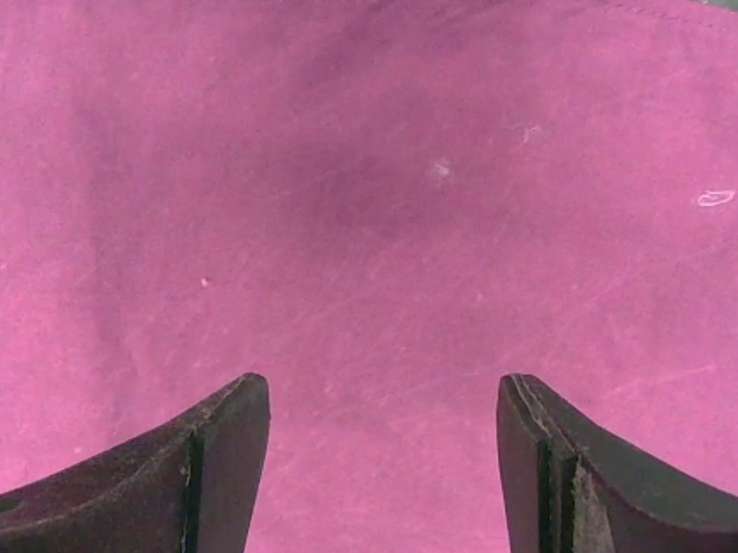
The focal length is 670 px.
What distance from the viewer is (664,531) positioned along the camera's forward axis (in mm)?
54

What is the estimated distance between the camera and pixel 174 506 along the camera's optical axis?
0.087 m

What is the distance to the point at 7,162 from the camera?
0.200 m

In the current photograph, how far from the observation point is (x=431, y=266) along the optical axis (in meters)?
0.212

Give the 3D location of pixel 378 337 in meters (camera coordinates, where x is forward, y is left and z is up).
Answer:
(0.221, -0.003, -0.020)

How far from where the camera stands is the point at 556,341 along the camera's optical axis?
0.728 ft

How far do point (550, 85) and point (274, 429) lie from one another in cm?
14.4

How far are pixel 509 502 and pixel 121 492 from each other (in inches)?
3.05

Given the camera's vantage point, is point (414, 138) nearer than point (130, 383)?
Yes

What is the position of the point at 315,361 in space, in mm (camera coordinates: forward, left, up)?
(225, 18, -29)

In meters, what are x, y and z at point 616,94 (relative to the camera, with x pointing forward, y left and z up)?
(0.192, -0.072, 0.053)

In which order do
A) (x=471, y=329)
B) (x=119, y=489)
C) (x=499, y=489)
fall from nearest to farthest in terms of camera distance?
1. (x=119, y=489)
2. (x=471, y=329)
3. (x=499, y=489)

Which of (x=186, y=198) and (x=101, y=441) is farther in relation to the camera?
(x=101, y=441)

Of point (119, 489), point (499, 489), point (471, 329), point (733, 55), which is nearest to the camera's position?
point (119, 489)

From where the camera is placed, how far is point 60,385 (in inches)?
8.95

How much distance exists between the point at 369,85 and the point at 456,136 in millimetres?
29

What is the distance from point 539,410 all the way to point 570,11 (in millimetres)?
122

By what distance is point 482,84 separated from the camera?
19.1cm

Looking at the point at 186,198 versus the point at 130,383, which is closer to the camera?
the point at 186,198

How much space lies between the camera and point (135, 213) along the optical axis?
205 mm

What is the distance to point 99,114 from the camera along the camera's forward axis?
195mm

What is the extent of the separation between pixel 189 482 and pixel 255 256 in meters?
0.123

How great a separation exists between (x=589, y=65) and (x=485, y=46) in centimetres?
3.0
